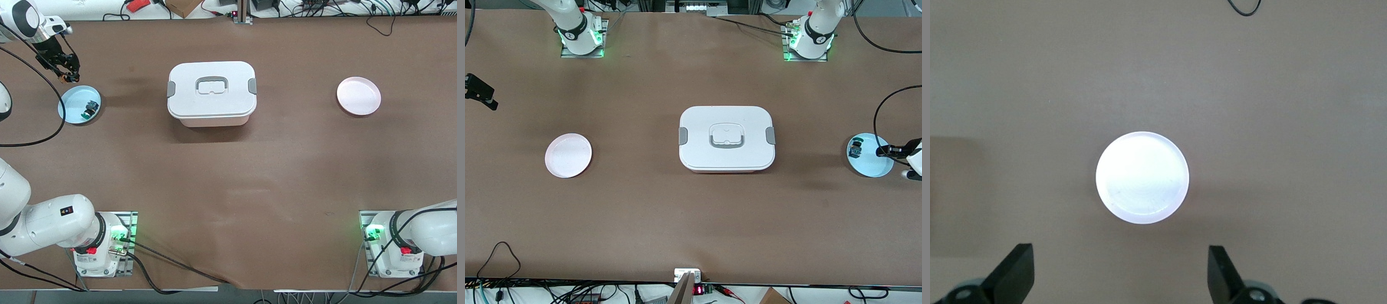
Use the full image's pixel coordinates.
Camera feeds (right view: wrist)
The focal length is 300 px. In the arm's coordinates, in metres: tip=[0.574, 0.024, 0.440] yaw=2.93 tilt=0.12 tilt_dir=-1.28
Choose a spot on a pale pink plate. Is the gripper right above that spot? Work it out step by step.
Pale pink plate: at (1142, 178)
Where the gripper would land: (1149, 172)
Offset right in the image ≈ -0.013 m
Offset up in the image ≈ -0.012 m
Image right, in the arm's axes = (cos(yaw), sin(yaw)) = (cos(2.93), sin(2.93)) = (-0.978, 0.210)
Image up, in the arm's axes = (-sin(yaw), cos(yaw)) = (-0.210, -0.978)
Move = offset right · image right + offset up · image up = -0.013 · (-0.978, 0.210) + (-0.012) · (-0.210, -0.978) = (0.015, 0.009) m
New position = tip + move = (0.574, 0.024) + (0.015, 0.009) = (0.589, 0.033) m
Length of the move = √(0.015² + 0.009²) = 0.017 m
Lined up (within 0.02 m)? 0.017 < 0.02, so yes
